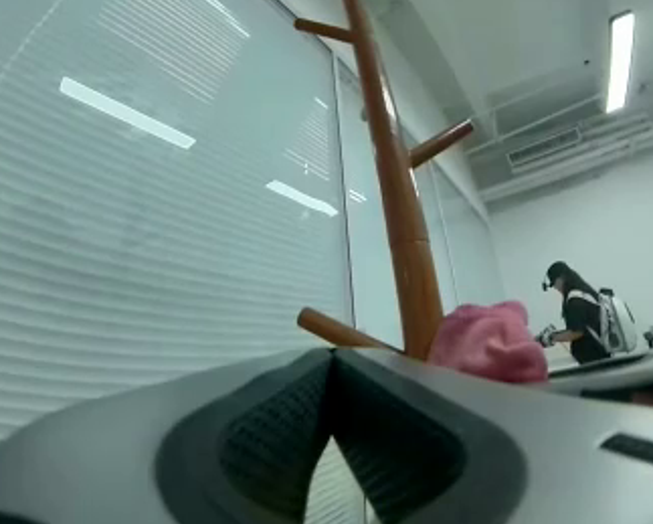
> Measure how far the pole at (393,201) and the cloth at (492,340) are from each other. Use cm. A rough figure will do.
13 cm.
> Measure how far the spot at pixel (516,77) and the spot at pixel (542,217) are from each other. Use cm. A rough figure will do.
168 cm.
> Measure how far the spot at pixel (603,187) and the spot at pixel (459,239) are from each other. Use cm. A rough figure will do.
243 cm.
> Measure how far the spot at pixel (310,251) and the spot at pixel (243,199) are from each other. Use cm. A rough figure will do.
22 cm.
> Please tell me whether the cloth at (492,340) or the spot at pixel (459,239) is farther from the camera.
The spot at pixel (459,239).
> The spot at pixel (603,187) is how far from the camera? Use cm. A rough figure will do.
271 cm.
